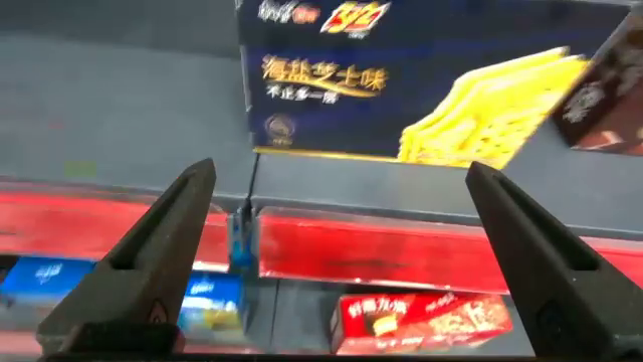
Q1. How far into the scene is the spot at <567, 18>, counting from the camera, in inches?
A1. 5.4

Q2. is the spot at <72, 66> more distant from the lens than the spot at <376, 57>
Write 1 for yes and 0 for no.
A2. 1

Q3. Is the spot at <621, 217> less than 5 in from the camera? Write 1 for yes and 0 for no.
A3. 0

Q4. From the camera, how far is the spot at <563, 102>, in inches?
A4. 9.4

